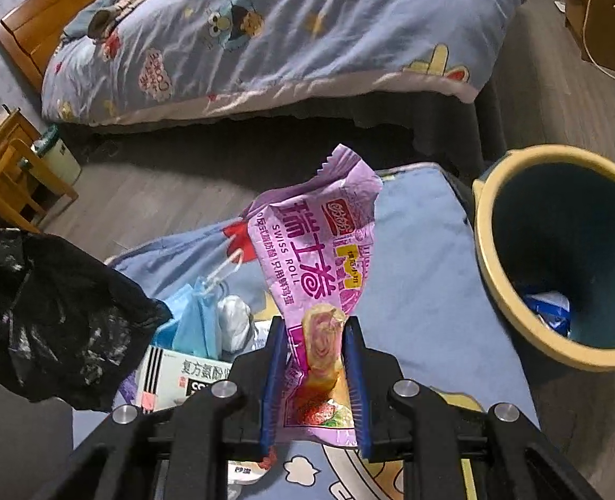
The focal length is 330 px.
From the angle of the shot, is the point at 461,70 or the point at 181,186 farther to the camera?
the point at 181,186

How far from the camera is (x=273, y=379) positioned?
8.4cm

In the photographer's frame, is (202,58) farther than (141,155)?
No

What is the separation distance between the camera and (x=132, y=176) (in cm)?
105.3

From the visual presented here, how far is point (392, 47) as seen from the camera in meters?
0.334

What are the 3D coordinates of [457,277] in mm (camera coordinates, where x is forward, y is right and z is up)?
(282, 141, -26)

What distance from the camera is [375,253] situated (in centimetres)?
32.6

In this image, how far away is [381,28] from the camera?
1.105 ft

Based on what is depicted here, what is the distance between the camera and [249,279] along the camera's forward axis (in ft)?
1.166

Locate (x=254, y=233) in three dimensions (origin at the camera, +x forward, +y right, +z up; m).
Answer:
(0.129, -0.021, 0.007)

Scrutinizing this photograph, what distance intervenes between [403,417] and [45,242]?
218mm

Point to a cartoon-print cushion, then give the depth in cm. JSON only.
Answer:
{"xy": [426, 327], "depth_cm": 26.9}

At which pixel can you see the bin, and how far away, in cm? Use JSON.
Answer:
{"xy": [490, 242], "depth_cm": 26.1}

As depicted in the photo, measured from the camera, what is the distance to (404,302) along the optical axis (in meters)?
0.289

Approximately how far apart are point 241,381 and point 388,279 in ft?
0.799

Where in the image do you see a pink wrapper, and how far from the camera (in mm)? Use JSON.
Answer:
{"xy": [314, 274], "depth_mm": 123}

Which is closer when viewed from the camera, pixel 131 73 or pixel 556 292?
pixel 556 292

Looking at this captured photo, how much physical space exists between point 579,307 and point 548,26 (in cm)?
150.0

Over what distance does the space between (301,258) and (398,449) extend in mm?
80

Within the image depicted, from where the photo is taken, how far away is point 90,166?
128.7 centimetres
